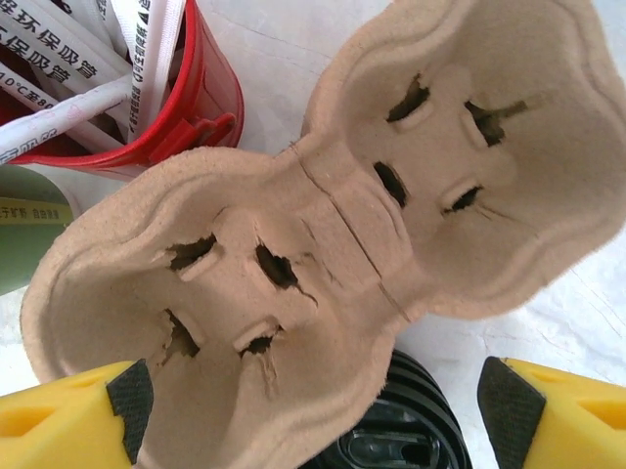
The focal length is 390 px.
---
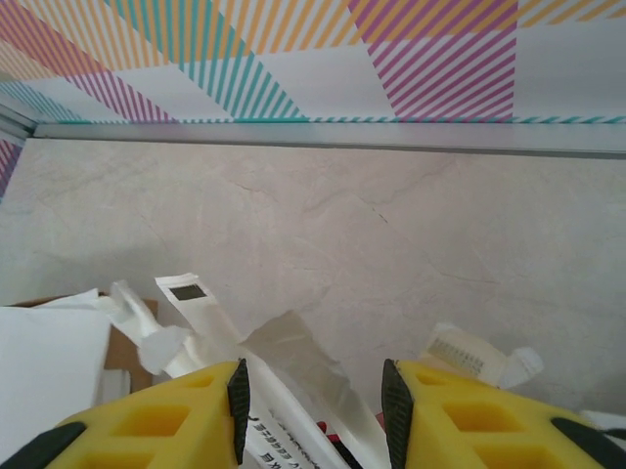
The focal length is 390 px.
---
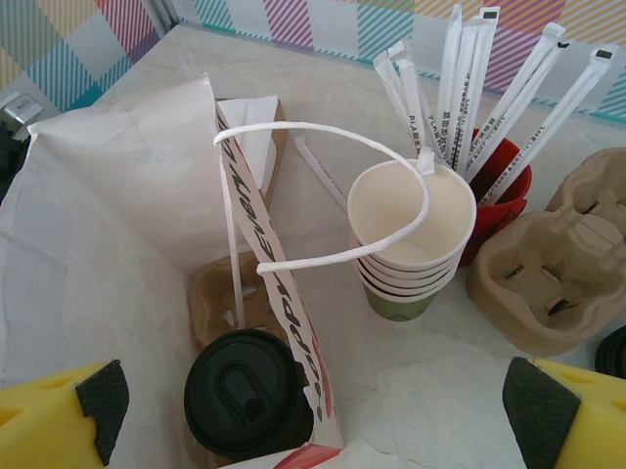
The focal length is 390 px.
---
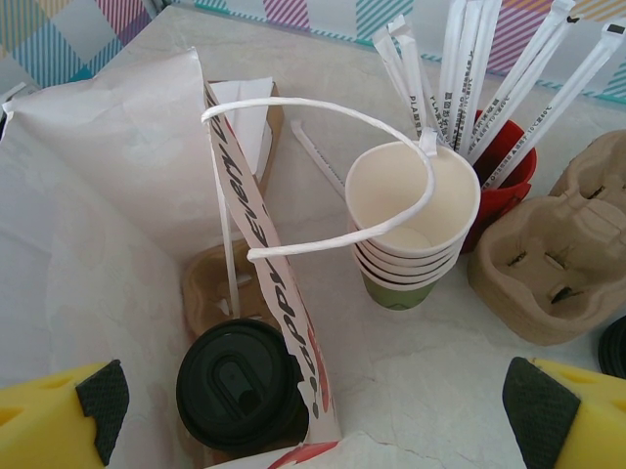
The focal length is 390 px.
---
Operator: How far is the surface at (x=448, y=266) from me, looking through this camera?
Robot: 28.2cm
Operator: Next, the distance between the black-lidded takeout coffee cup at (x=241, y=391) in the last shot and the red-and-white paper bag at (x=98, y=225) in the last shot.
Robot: 15.5cm
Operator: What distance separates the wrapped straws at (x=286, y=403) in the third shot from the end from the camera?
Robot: 12.0cm
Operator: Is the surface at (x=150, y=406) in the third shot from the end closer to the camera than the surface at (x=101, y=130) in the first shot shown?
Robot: Yep
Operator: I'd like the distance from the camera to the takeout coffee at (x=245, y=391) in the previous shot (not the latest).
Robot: 26.8cm
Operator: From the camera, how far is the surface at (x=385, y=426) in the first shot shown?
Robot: 19.2cm
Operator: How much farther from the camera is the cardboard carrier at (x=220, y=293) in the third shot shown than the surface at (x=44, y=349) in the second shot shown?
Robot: 9.7cm
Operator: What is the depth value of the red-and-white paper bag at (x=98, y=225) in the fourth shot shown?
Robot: 27.5cm
